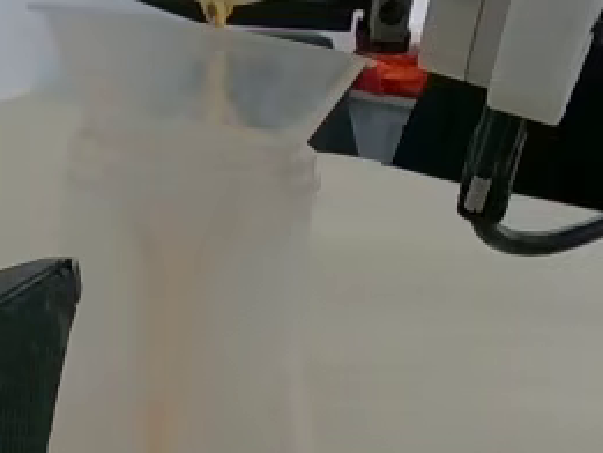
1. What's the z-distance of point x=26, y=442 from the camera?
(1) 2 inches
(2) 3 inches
2
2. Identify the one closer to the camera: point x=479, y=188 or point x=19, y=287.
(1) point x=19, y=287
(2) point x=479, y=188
1
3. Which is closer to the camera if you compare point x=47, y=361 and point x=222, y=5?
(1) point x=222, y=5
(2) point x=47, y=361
2
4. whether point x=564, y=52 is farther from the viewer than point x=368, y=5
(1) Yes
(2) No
2
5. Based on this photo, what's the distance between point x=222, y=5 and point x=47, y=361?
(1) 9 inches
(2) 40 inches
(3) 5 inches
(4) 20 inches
3
